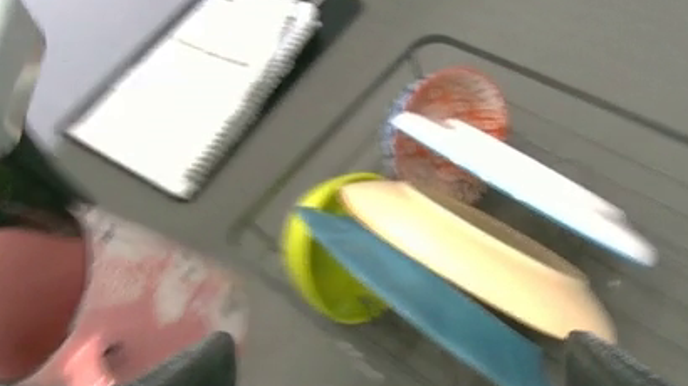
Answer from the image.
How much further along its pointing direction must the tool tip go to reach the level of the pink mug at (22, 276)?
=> The pink mug at (22, 276): 11.6 cm.
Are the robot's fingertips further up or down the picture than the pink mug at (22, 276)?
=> The robot's fingertips are further down in the picture.
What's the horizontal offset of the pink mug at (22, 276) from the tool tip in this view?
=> My estimate is 18.7 cm left.
